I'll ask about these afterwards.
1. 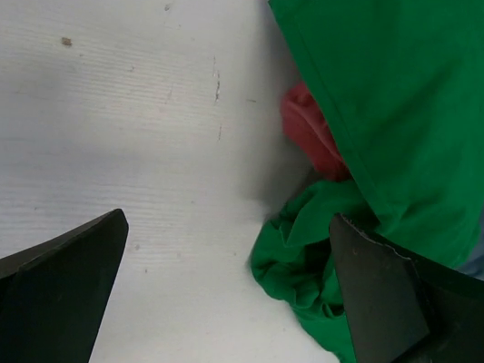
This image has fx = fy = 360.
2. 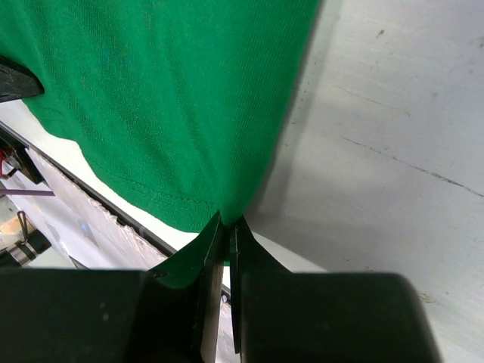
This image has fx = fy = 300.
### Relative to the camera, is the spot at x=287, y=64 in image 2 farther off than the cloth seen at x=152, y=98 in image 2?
No

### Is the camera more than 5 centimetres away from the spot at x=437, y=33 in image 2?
Yes

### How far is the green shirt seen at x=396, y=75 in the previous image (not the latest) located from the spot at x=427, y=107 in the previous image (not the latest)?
Close to 2.8 centimetres.

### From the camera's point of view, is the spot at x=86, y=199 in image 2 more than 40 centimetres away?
No

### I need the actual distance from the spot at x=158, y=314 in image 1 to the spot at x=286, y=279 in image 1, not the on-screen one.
That's roughly 12.1 centimetres.

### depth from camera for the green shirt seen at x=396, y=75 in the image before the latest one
Somewhere near 22.9 centimetres.

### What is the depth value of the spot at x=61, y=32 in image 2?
Close to 14.2 centimetres.

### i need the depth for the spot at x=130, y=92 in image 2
Roughly 13.6 centimetres.

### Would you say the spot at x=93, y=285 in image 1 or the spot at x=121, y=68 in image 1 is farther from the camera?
I'd go with the spot at x=121, y=68 in image 1.

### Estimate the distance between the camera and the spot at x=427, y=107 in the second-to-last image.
Estimated at 22.4 centimetres.

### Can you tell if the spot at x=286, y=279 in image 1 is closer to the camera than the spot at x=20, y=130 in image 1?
No

